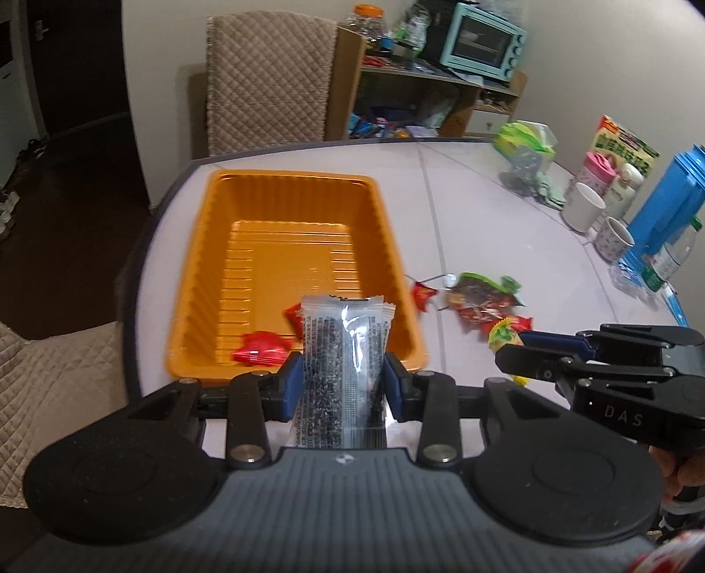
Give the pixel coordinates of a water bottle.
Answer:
[674,256]

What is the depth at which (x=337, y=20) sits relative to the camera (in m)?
1.00

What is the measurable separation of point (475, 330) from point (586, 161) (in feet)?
1.89

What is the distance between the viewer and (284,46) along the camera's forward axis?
34.35 inches

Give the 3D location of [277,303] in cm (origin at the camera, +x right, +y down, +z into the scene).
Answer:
(-7.4, 2.7, 35.6)

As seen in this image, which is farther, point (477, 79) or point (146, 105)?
point (477, 79)

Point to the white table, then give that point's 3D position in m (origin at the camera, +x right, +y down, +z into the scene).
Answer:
[484,229], at (0.235, -0.082, 0.515)

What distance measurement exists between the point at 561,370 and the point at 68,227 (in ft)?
6.39

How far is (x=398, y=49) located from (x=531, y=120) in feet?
2.40

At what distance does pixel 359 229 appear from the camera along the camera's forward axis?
0.42 meters

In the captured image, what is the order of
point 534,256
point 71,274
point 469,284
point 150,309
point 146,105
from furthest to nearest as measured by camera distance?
point 71,274
point 146,105
point 534,256
point 469,284
point 150,309

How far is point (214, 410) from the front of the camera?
0.09 meters

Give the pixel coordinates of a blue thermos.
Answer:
(670,206)

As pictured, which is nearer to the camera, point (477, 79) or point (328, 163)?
point (328, 163)

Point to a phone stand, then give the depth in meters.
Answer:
[523, 169], 0.597 meters

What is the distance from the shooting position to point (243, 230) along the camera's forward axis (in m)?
0.41

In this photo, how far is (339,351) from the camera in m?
0.15

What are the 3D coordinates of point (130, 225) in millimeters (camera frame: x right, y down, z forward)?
(-1035, -260, 1330)

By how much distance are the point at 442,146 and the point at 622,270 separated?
1.610ft

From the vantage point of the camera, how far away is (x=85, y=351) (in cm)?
55.5

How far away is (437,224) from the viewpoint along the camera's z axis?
500 mm

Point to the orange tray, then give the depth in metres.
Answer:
[212, 246], 0.339 metres
